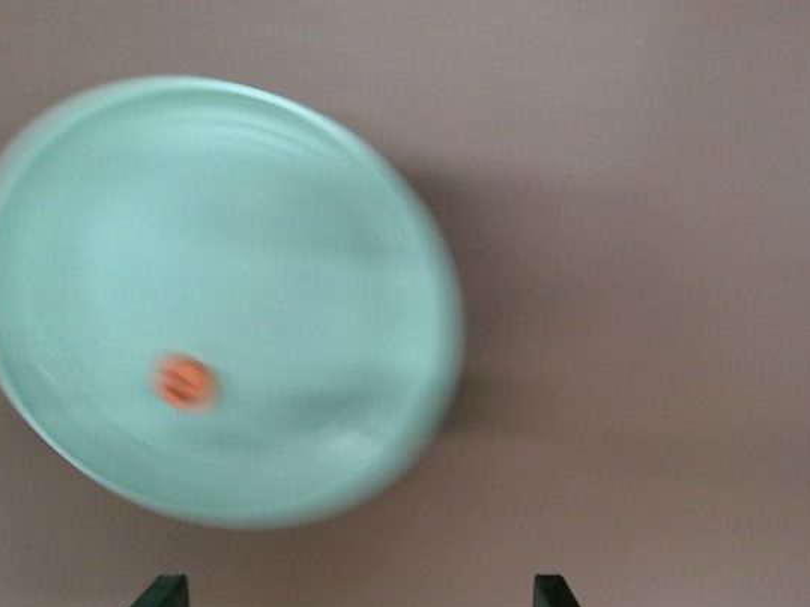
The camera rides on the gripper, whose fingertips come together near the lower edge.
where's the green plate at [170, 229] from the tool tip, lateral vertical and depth 0.090m to the left, 0.114m up and 0.099m forward from the fingertips.
